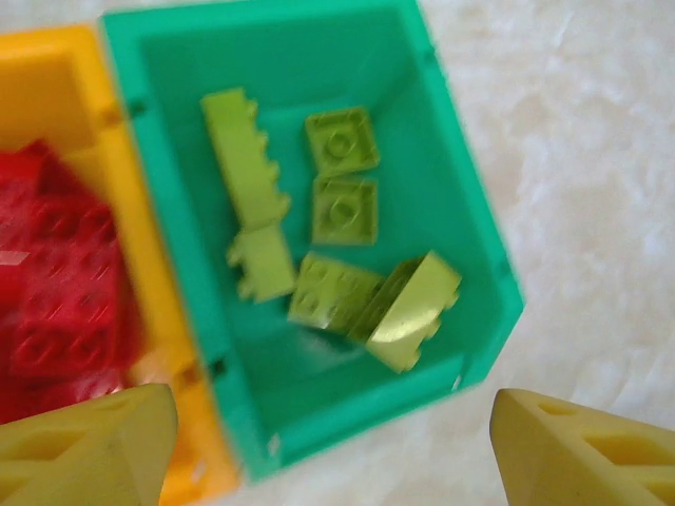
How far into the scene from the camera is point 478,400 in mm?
237

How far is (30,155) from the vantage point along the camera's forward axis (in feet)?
0.554

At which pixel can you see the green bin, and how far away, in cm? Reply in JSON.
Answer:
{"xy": [177, 211], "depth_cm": 13.4}

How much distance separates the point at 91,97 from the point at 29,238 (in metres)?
0.060

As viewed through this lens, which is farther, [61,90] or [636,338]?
[636,338]

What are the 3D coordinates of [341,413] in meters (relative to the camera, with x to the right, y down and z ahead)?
(0.004, 0.065, 0.172)

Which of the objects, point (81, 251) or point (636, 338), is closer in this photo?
point (81, 251)

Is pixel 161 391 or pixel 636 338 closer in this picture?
pixel 161 391

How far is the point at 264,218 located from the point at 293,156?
0.055m

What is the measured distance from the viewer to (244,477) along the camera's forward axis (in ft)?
0.540

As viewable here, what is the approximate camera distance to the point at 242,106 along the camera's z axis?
189mm

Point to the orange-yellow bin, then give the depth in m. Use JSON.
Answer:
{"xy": [42, 95], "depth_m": 0.148}

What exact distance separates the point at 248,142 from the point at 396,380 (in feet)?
0.409

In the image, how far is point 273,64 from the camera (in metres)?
0.180

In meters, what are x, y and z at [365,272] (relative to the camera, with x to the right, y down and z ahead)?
(0.017, 0.008, 0.205)

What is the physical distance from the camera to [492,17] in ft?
0.890

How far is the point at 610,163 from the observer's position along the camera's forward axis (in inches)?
10.99

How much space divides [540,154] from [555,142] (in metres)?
0.015

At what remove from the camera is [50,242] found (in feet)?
0.506
